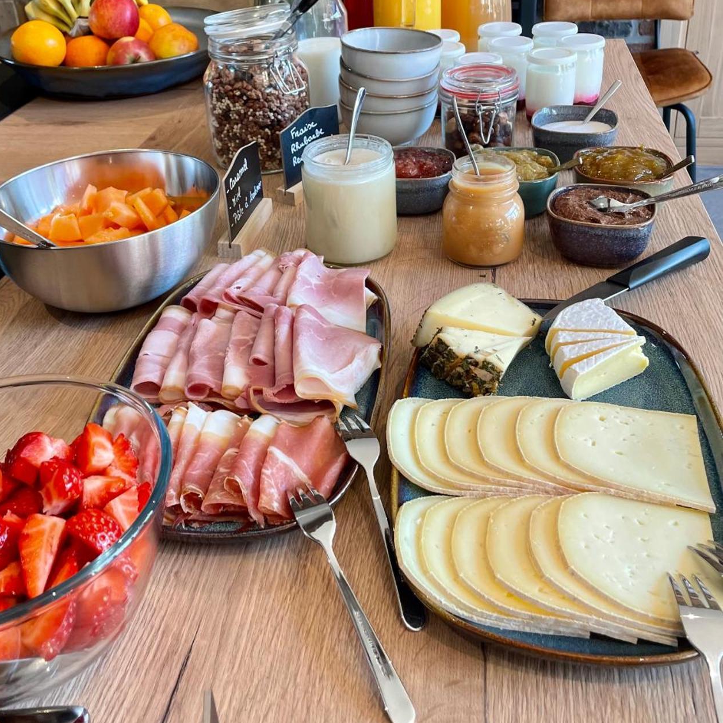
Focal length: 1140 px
Operator: Estimate the camera's range to the oval serving tray located at (347, 472). Report lengths in cm.
Robot: 88.4 cm.
Operator: How far is the table knife located at (639, 272) from where the picture was taken? Report lengths in cm.
Robot: 108.6 cm.
Operator: which is nearer, the point at (492, 319) or the silver fork located at (371, 645)
Robot: The silver fork located at (371, 645).
Operator: Can you tell me whether the ham platter located at (259, 388) or the point at (104, 496) is closer to the camera?
Robot: The point at (104, 496).
Operator: Please report the distance between the lens and the point at (371, 592). Report lengths in cm.
Robot: 81.4 cm.
